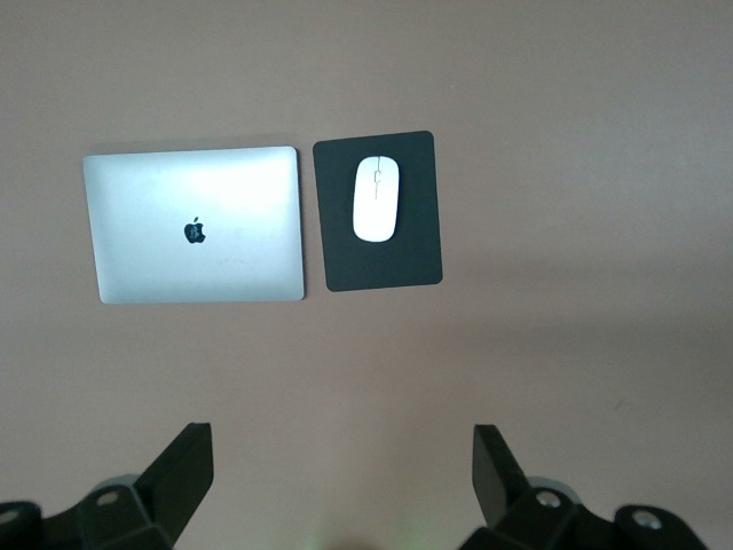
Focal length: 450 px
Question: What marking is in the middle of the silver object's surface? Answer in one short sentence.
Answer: It has a dark apple-shaped logo with a bite taken out of it.

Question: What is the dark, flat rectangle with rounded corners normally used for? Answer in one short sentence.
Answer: It gives a computer mouse a smooth surface to move on.

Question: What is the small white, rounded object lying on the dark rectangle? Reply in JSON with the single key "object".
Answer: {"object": "computer mouse"}

Question: Quick one: depth of the closed silver laptop at (195, 226)?
Answer: 62.5 centimeters

Question: The mouse at (378, 197) — depth?
Answer: 59.0 centimeters

